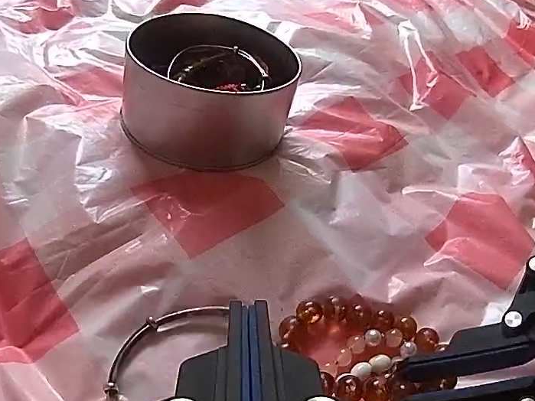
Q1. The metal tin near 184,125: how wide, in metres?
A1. 0.088 m.

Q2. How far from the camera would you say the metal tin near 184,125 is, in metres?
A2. 0.232 m.

